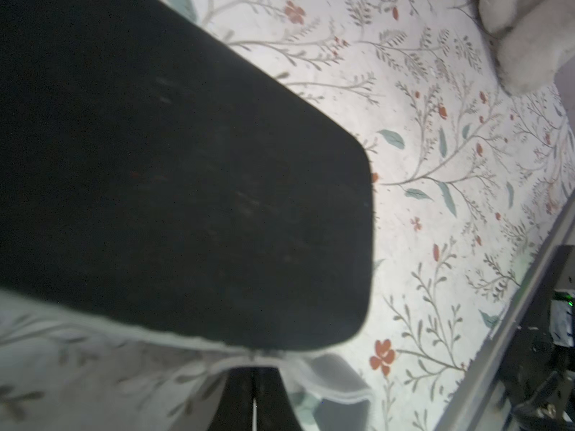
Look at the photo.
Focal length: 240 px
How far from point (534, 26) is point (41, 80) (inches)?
15.2 inches.
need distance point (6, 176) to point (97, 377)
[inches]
2.6 inches.
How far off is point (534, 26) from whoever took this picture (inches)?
10.1 inches.
